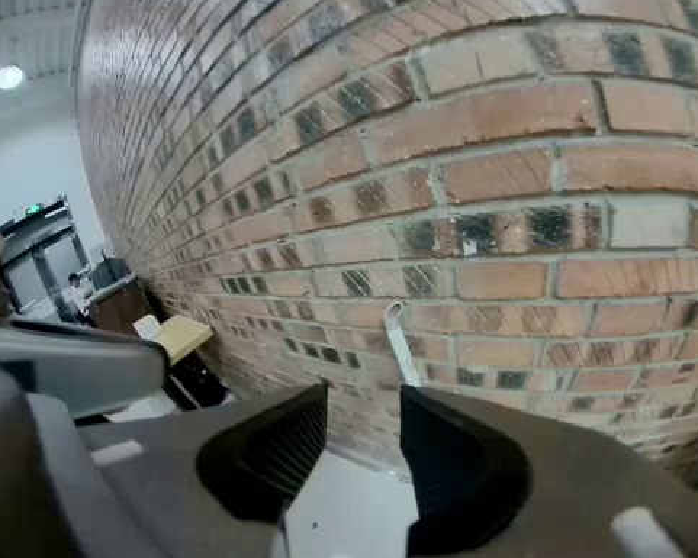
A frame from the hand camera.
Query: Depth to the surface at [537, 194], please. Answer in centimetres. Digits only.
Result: 16.7
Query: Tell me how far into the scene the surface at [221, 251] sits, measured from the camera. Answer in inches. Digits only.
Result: 20.3
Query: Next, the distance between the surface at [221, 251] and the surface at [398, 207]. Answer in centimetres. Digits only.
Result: 46.3
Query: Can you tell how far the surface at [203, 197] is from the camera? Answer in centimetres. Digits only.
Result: 45.3
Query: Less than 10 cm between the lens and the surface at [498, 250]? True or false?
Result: False.
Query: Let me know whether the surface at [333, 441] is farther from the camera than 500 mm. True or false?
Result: True.
